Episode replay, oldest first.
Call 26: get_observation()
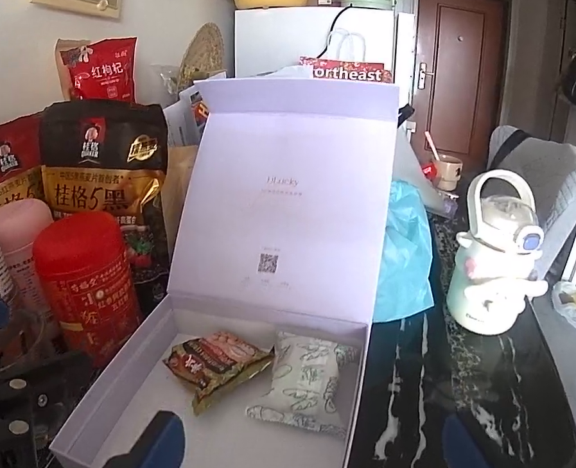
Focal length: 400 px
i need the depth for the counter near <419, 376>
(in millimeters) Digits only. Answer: 377
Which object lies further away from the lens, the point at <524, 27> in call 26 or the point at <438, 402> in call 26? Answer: point at <524, 27> in call 26
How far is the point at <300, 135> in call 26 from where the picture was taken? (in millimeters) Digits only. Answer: 431
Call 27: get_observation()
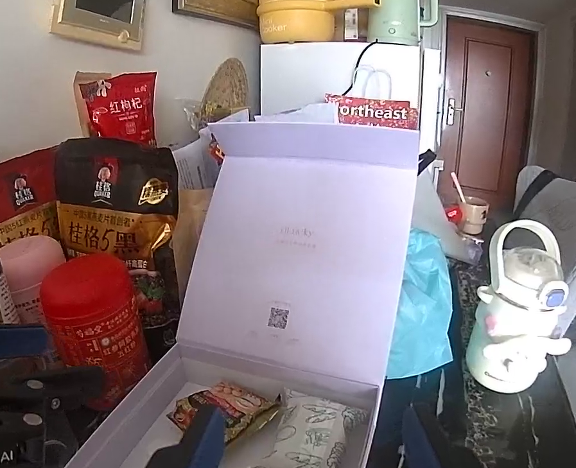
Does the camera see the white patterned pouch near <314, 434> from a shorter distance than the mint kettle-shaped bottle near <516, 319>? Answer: yep
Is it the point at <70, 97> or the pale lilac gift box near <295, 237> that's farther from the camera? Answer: point at <70, 97>
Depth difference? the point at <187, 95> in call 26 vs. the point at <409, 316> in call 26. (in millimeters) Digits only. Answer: 167
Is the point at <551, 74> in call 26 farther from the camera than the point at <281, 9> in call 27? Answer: yep
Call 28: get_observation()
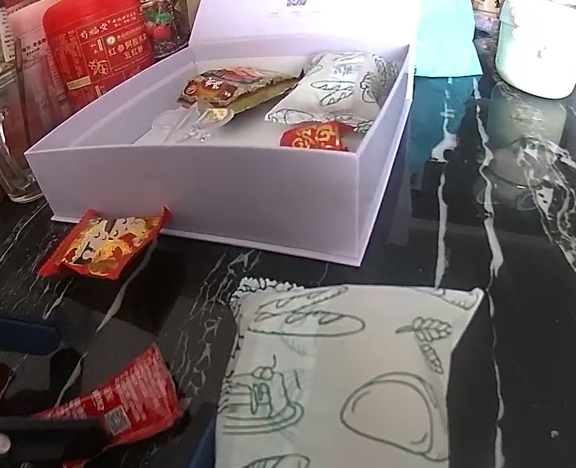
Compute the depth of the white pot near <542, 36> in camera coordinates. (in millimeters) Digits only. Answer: 304
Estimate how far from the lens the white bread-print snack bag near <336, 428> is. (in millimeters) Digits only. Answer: 79
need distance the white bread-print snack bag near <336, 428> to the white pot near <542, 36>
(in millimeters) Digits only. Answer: 415
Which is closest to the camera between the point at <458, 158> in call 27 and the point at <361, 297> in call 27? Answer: point at <361, 297> in call 27
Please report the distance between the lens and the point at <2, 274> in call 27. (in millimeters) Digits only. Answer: 311
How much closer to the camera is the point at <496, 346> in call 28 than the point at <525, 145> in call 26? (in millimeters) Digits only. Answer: 650
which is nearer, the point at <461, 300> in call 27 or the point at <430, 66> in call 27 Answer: point at <461, 300> in call 27
